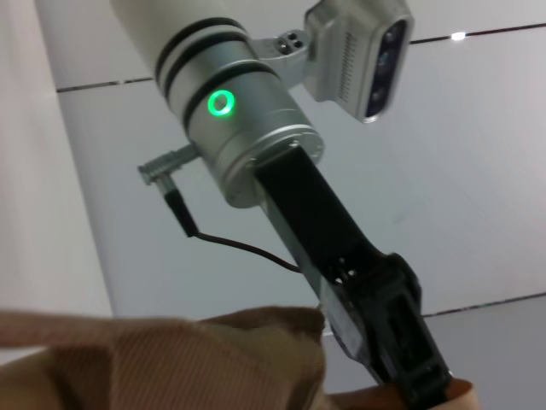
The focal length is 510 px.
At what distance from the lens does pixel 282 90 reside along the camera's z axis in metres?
0.237

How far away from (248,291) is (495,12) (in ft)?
1.646

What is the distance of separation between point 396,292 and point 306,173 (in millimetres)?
62

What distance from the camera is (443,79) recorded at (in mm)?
678

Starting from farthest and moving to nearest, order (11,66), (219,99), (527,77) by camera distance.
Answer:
1. (527,77)
2. (11,66)
3. (219,99)

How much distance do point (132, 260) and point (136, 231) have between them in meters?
0.044

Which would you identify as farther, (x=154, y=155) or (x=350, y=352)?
(x=154, y=155)

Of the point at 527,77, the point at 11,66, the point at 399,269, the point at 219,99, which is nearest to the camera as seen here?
the point at 399,269

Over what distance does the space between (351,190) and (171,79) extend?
19.17 inches

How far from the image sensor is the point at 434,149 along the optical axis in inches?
27.62

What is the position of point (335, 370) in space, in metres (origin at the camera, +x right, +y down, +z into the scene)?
(0.079, 0.228, 0.723)

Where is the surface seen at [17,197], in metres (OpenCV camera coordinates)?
(-0.264, -0.009, 0.527)

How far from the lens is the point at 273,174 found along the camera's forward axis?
0.215 metres

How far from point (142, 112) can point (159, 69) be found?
46.7cm

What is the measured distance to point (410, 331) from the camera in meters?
0.183

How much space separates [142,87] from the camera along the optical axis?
69.3 cm

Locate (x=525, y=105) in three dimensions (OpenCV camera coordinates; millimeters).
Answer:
(329, -134, 694)

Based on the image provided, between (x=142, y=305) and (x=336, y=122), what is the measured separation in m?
0.387

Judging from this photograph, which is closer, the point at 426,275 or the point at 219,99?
the point at 219,99

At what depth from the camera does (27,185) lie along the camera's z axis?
1.816ft

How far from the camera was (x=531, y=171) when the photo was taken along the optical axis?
71.9cm

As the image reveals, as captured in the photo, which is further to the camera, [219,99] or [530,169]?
[530,169]

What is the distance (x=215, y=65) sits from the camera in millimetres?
235
